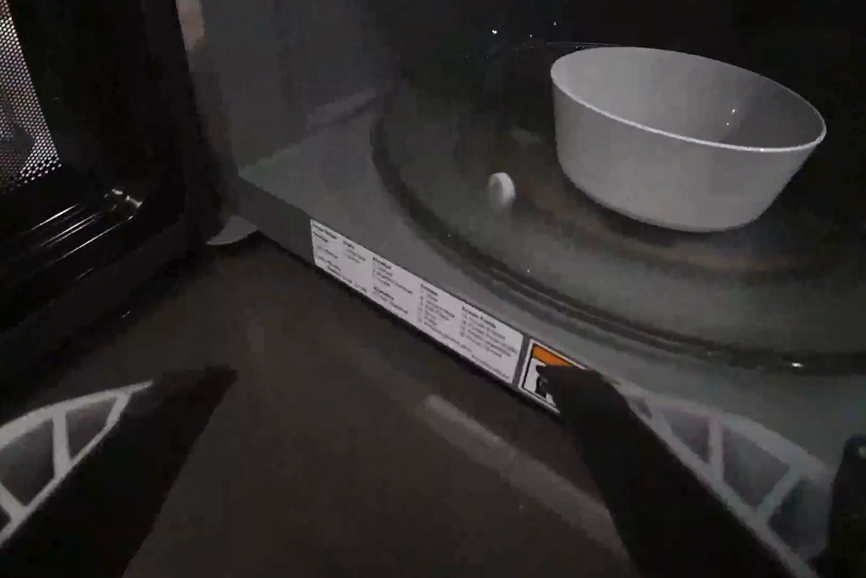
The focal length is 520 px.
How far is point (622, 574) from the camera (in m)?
0.155
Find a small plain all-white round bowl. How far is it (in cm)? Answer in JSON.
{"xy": [681, 142], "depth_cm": 17.3}
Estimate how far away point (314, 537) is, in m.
0.170
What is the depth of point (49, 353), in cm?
21.6
